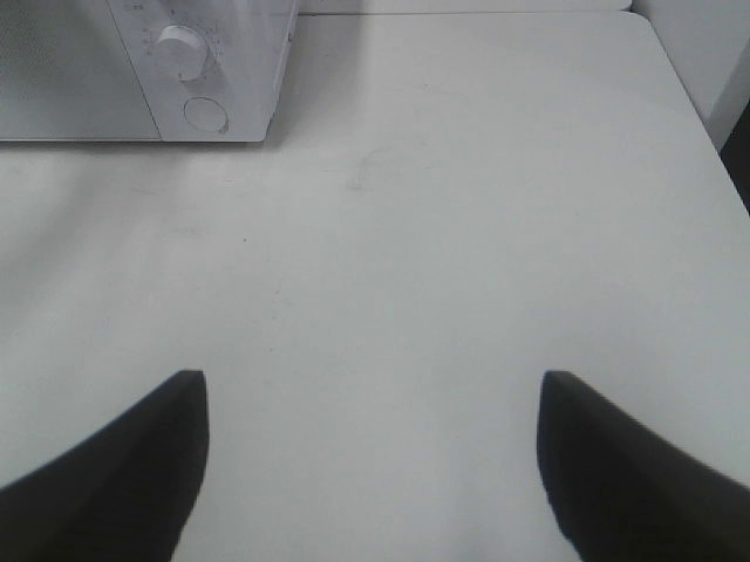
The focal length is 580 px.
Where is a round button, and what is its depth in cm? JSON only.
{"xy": [181, 52], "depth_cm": 43.3}
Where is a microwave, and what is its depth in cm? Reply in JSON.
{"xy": [95, 69], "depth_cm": 46.7}
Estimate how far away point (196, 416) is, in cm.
10.9
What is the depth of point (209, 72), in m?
0.463
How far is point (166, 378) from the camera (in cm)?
38.7
